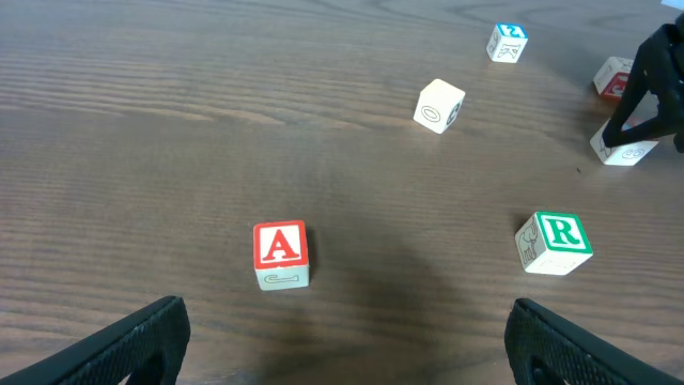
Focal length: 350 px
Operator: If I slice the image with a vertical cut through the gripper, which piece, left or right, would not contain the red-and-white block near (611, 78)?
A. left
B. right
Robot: A. left
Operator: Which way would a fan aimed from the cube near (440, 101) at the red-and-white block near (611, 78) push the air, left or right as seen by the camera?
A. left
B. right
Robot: B. right
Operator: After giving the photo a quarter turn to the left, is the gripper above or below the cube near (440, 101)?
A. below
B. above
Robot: A. below
